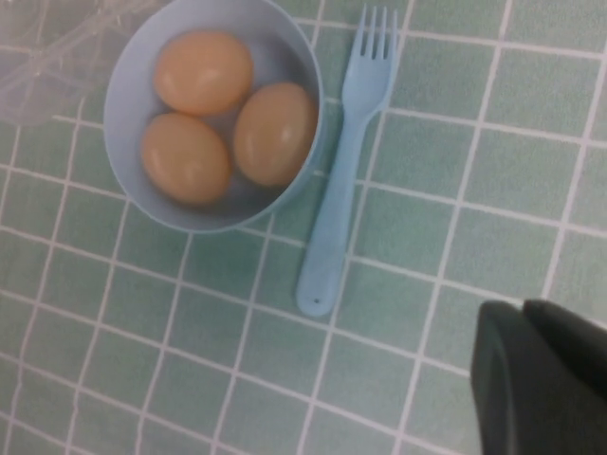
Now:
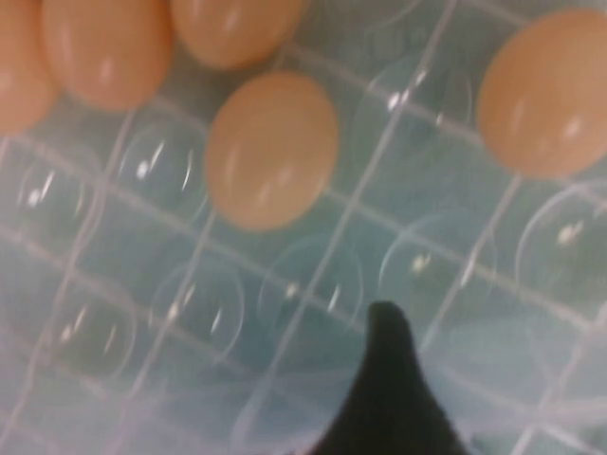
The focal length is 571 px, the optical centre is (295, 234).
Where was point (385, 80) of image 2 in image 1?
out of view
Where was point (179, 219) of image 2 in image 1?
out of view
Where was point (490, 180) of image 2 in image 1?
out of view
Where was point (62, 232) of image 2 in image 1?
[26, 29]
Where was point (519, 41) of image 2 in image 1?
out of view
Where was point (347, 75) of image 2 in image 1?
out of view
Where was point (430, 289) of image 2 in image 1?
out of view
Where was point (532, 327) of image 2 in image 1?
out of view
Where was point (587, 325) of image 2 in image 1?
out of view
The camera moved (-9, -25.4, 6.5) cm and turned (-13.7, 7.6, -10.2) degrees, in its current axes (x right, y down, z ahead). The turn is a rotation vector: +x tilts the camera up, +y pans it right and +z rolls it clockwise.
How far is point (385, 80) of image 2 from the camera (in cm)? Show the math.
Same point in image 1: out of view, so can't triangulate
Depth by eye ≈ 20.4 cm
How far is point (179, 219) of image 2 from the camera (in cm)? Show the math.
Same point in image 1: out of view, so can't triangulate
Depth by eye ≈ 23.4 cm
